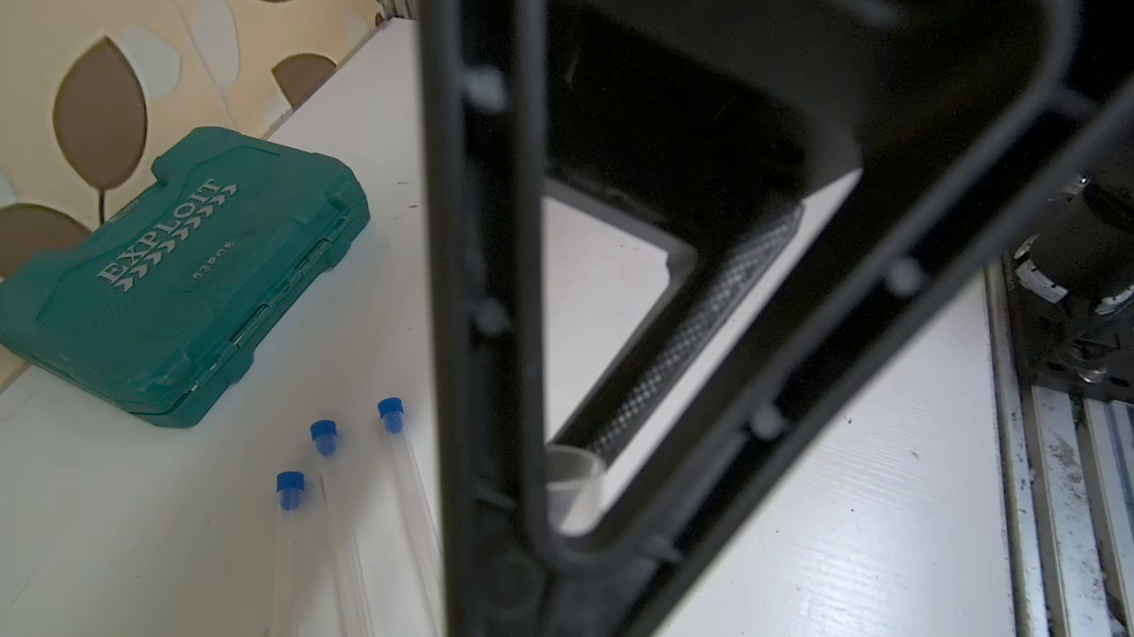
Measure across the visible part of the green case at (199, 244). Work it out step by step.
True size ≈ 23.9 cm
Edge pixels: (68, 380), (293, 148)
Size in pixels = √((293 − 68)² + (380 − 148)²) = 323 px
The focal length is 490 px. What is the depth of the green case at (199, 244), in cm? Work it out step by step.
Depth = focal length × true size ÷ size in pixels = 490 × 23.9 ÷ 323 = 36.3 cm
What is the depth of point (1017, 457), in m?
0.310
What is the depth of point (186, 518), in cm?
32.1
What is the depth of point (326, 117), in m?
0.556
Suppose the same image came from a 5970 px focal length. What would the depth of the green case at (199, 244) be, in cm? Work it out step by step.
Depth = focal length × true size ÷ size in pixels = 5970 × 23.9 ÷ 323 = 441.7 cm
